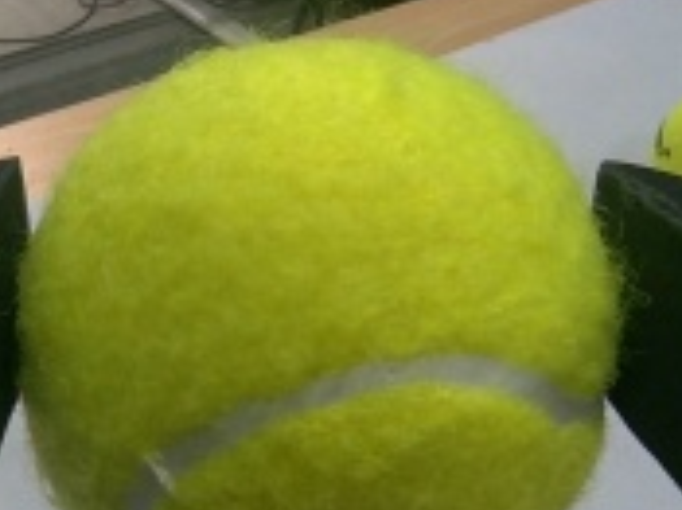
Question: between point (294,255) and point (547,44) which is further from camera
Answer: point (547,44)

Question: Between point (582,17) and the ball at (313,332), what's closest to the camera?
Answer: ball at (313,332)

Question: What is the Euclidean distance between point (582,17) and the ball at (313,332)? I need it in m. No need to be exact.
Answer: 0.58

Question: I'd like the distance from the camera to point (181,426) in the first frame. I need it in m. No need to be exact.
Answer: 0.08

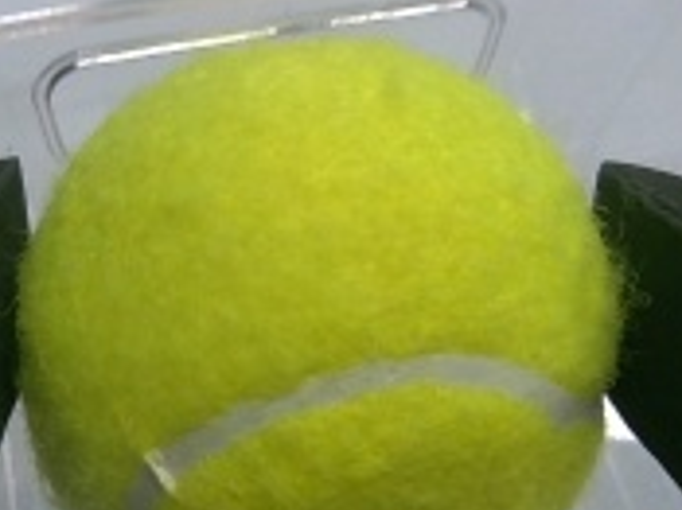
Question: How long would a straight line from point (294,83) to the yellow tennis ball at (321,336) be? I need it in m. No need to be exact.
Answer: 0.03

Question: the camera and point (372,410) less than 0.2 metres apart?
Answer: yes

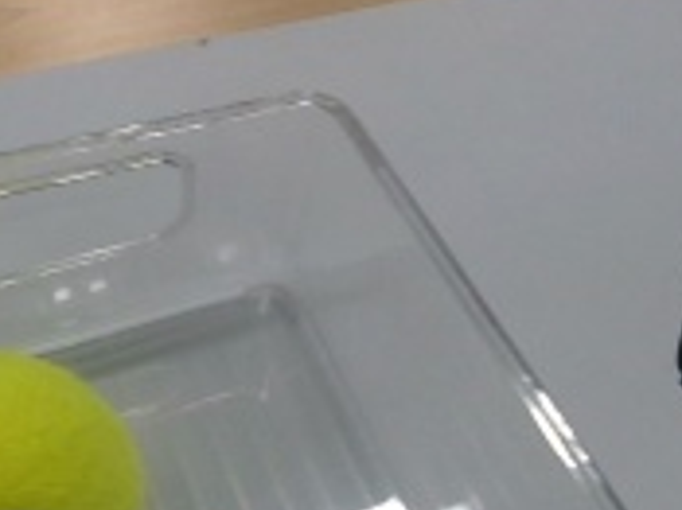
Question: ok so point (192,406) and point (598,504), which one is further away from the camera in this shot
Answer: point (192,406)

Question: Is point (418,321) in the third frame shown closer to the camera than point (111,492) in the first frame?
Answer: no

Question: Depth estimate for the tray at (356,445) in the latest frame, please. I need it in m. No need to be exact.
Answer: 0.23

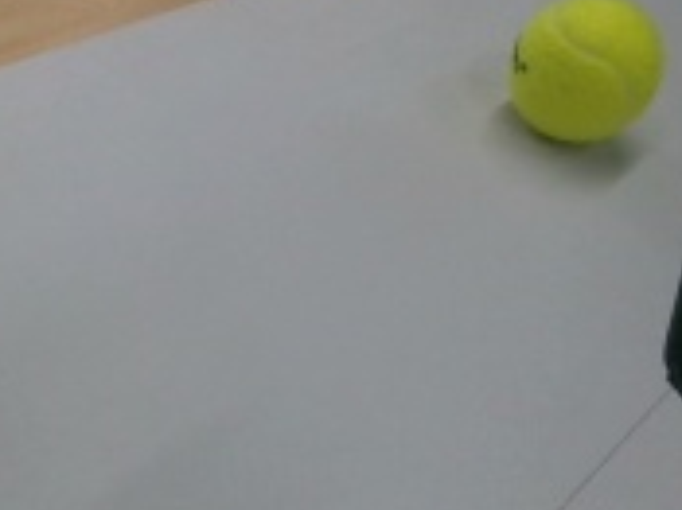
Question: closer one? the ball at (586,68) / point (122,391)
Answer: point (122,391)

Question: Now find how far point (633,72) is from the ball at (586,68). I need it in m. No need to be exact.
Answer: 0.02

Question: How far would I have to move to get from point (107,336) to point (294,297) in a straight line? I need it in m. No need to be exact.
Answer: 0.07

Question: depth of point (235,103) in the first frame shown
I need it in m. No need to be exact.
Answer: 0.09

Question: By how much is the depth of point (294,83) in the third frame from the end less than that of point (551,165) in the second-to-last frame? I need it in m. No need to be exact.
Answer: 0.22

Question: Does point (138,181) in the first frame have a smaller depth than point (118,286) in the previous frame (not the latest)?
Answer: yes

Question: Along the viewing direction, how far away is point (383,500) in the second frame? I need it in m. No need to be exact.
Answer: 0.08

